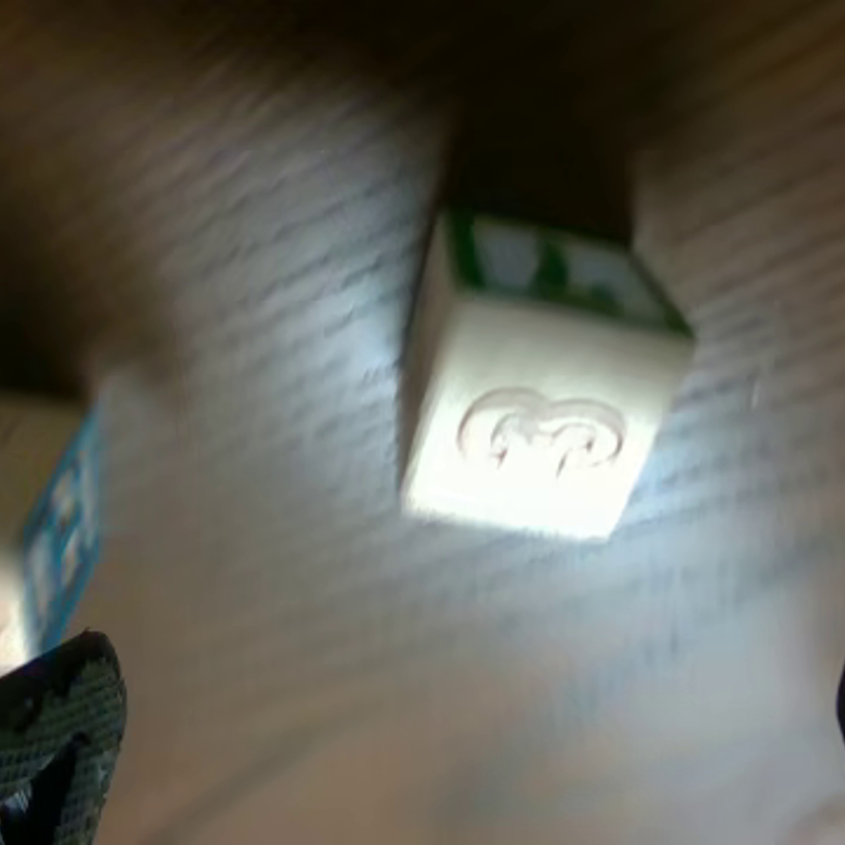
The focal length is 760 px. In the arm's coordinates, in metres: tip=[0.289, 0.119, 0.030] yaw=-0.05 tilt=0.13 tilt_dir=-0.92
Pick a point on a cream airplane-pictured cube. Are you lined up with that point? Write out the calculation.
Cream airplane-pictured cube: at (550, 355)
Where the gripper would land: (446, 493)
Offset right in the picture ≈ 0.010 m
Offset up in the picture ≈ 0.041 m
Picture right, in the arm's axes = (cos(yaw), sin(yaw)) = (cos(-0.05), sin(-0.05)) = (0.999, -0.050)
Picture up, in the arm's axes = (-sin(yaw), cos(yaw)) = (0.050, 0.999)
Move = offset right × picture right + offset up × picture up = 0.010 × (0.999, -0.050) + 0.041 × (0.050, 0.999) = (0.012, 0.040) m
New position = tip + move = (0.289, 0.119) + (0.012, 0.040) = (0.301, 0.159) m
Length of the move = √(0.012² + 0.040²) = 0.042 m
Lined up (within 0.02 m)? 0.042 ≥ 0.02, so no
